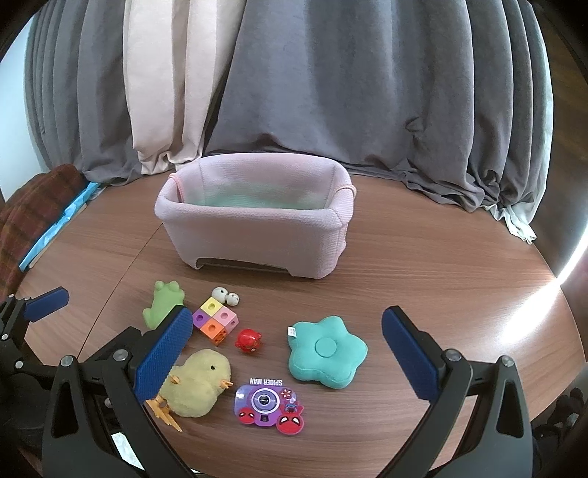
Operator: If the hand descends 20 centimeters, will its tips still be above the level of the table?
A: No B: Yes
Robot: A
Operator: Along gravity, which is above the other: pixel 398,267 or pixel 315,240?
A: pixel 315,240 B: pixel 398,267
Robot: A
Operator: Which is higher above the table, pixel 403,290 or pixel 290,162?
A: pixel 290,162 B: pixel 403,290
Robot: A
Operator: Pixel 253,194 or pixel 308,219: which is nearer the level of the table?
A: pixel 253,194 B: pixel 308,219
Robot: A
